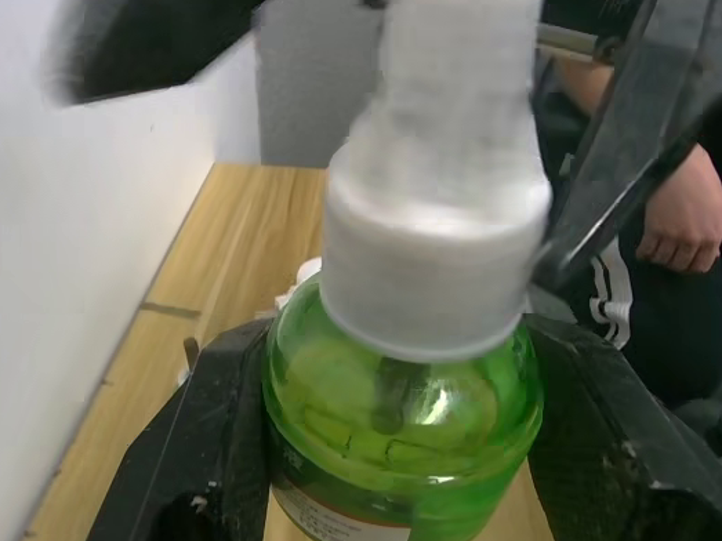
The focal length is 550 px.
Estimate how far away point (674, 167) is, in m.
0.069
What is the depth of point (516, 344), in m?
0.072
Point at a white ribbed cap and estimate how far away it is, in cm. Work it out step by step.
Pixel: (439, 195)
Edge pixels: (337, 153), (540, 164)
Size in pixels = sqrt((540 - 337)^2 + (164 - 153)^2) = 203 px
Physical size ≈ 2.2 cm
Depth = focal length * physical size / size in pixels = 550 * 2.2 / 203 = 6.0 cm
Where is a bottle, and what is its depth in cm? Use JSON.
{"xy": [402, 394], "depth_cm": 6.4}
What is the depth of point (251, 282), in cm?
44.2
